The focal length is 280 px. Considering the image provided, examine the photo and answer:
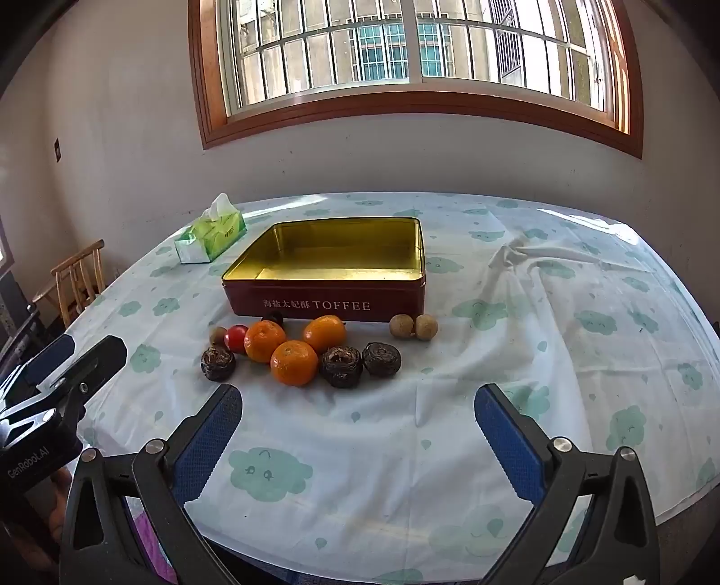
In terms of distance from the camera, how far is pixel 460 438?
17.9 centimetres

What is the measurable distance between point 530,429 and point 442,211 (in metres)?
0.549

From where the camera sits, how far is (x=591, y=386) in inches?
7.34

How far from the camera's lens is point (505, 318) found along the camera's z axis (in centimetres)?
27.3

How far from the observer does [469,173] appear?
68.6 cm

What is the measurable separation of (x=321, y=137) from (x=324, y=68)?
0.367 meters

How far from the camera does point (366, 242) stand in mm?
431

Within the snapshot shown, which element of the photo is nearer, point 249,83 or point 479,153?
point 479,153

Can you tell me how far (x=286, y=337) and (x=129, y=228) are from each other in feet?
5.295

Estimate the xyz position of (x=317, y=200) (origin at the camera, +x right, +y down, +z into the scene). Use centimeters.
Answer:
(-10.9, -27.7, 68.0)

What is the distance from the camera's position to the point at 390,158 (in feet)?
2.365

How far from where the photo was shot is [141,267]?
0.507 meters

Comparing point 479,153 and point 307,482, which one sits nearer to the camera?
point 307,482

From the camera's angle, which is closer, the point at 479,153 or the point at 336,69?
the point at 479,153

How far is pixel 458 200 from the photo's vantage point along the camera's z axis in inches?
23.89

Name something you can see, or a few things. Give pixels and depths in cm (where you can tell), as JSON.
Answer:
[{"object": "open red toffee tin", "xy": [315, 306], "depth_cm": 29.5}, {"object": "green tissue box", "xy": [209, 236], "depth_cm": 44.9}, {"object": "wooden chair", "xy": [77, 284]}, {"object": "small brown fruit", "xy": [217, 335], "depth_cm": 27.0}, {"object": "cloud-print tablecloth", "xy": [540, 342], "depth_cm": 23.3}]

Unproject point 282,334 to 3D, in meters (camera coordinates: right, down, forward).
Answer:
(-0.073, 0.027, 0.259)

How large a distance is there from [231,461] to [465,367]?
0.702 feet
